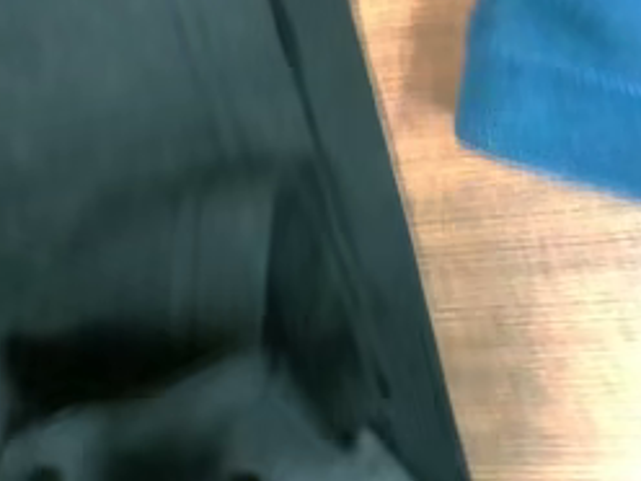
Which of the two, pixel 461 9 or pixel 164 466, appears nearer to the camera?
pixel 461 9

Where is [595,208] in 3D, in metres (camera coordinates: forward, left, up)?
(0.184, -0.054, 0.007)

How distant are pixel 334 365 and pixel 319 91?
0.061 metres

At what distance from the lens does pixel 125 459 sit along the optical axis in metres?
0.198

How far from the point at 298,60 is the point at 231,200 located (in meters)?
0.033

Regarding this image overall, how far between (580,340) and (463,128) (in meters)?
0.059

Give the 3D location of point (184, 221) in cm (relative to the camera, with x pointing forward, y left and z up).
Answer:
(18.3, 3.0, 0.4)

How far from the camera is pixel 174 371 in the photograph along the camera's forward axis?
0.193 metres

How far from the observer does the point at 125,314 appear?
0.190 m

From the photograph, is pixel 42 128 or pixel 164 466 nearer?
pixel 42 128

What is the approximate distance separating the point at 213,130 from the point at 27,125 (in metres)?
0.042

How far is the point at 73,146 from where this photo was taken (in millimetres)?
178

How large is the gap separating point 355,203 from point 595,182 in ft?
0.148

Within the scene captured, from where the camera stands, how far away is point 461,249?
0.187 m

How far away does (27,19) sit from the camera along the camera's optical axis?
169 millimetres

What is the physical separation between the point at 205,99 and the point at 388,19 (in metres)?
0.040

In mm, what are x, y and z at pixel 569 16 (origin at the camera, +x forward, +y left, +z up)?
(158, -43, 40)

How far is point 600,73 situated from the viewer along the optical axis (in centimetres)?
16.1

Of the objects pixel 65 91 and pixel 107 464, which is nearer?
pixel 65 91

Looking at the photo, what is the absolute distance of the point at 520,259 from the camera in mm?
188

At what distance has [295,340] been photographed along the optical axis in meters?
0.189
